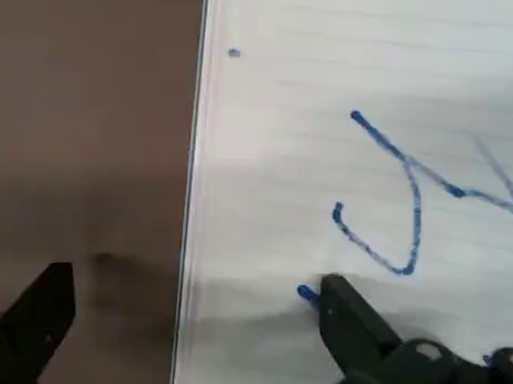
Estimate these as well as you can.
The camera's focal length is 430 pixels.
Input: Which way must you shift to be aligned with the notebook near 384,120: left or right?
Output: right
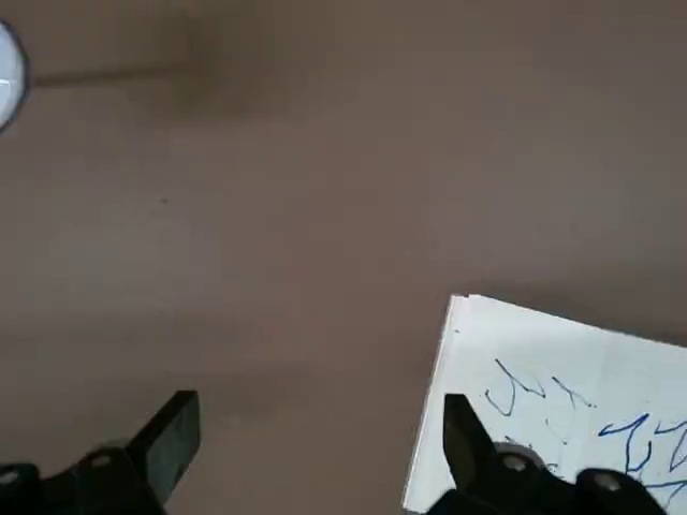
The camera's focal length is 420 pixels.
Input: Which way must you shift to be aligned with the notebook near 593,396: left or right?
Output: right
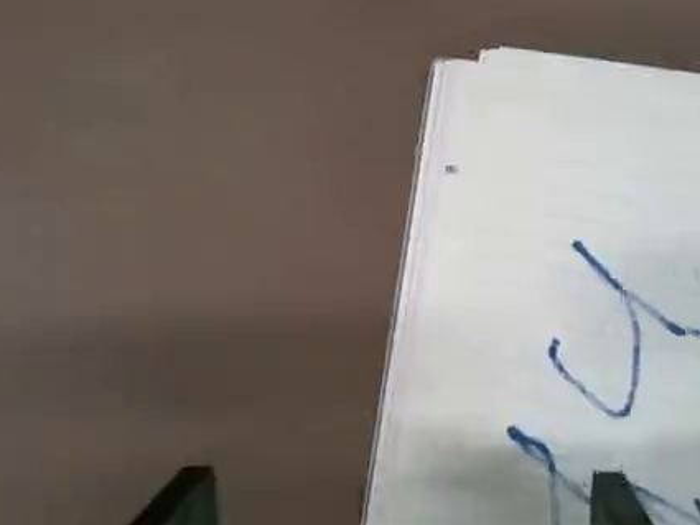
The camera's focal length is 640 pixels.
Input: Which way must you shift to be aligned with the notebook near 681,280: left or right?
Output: right
